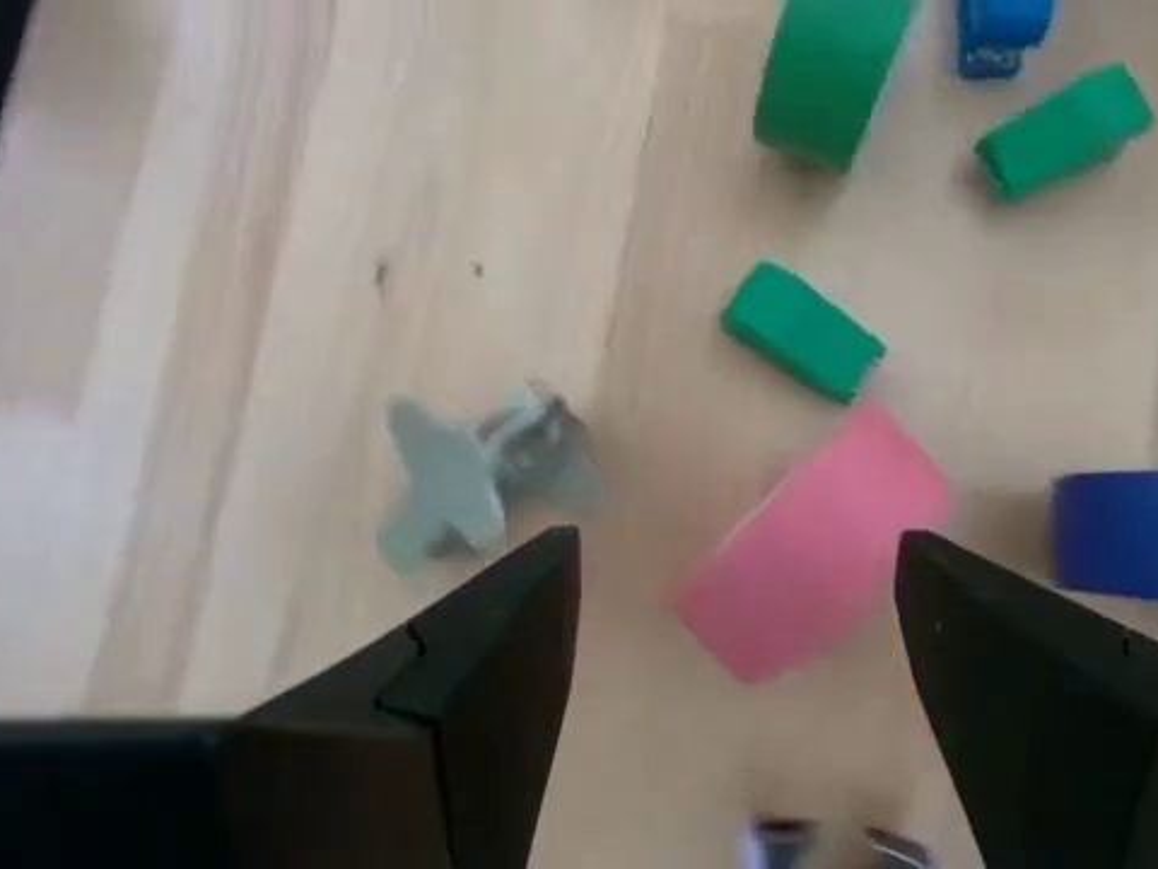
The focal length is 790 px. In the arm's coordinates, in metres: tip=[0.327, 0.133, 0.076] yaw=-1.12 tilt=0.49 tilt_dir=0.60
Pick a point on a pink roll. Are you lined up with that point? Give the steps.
Pink roll: at (792, 582)
Going straight down, the gripper lands at: (748, 559)
Error right in the picture ≈ 0.008 m
Error up in the picture ≈ -0.004 m
Picture right, in the arm's axes = (cos(yaw), sin(yaw)) = (cos(-1.12), sin(-1.12)) = (0.436, -0.900)
Picture up, in the arm's axes = (-sin(yaw), cos(yaw)) = (0.900, 0.436)
Move = error right * picture right + error up * picture up = 0.008 * (0.436, -0.900) + (-0.004) * (0.900, 0.436) = (0.000, -0.009) m
Goal = tip + move = (0.327, 0.133) + (0.000, -0.009) = (0.327, 0.124) m
Length of the move = sqrt(0.000^2 + (-0.009)^2) = 0.009 m
Lined up (within 0.02 m)? 0.009 < 0.02, so yes
